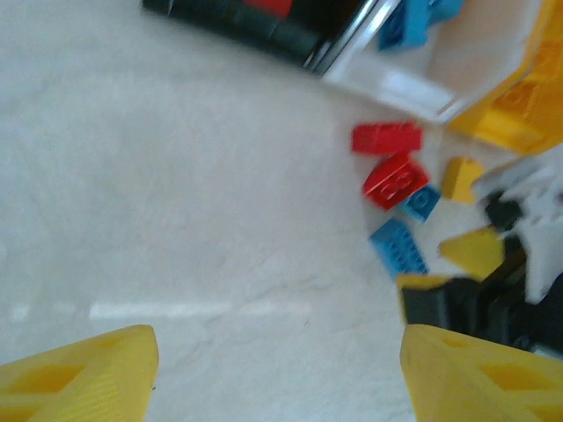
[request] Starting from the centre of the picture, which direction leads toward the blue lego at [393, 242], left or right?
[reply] right
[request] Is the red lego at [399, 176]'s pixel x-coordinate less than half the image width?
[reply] no
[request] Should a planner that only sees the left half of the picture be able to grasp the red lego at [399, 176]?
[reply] no
